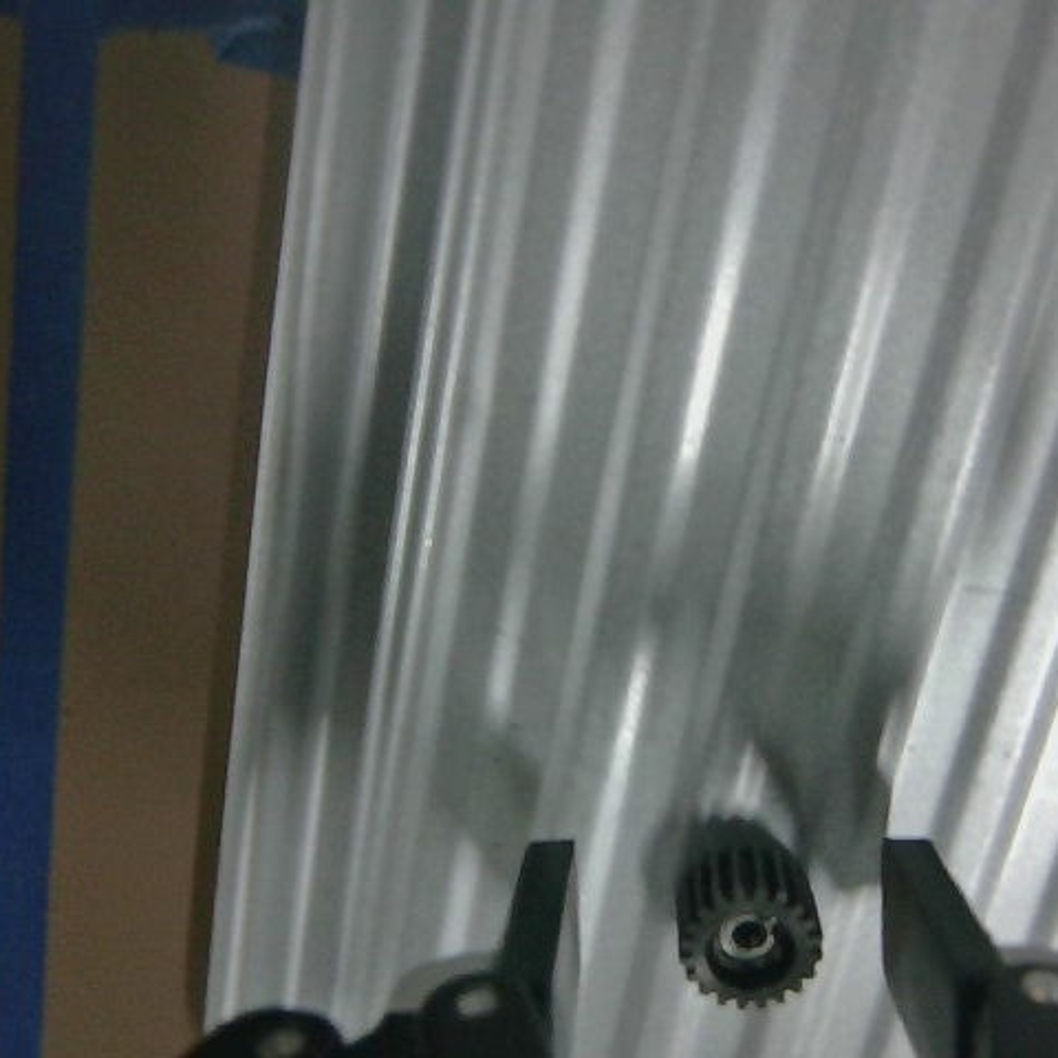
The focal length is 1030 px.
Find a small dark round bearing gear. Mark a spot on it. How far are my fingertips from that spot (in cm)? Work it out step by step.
Where the fingertips would meet: pixel (727, 898), depth ~ 16.0 cm
Small dark round bearing gear: pixel (748, 920), depth ~ 15.3 cm
Ahead = object depth - fingertip depth = 15.3 - 16.0 = -0.7 cm
Right of the fingertips ~ 0.3 cm
Down from the fingertips ~ 0.1 cm
Straight-line distance = sqrt(ahead**2 + right**2 + down**2) = sqrt((-0.7)**2 + 0.3**2 + 0.1**2) = 0.8 cm
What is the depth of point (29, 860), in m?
0.165
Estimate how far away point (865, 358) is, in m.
0.140
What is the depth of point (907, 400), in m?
0.141
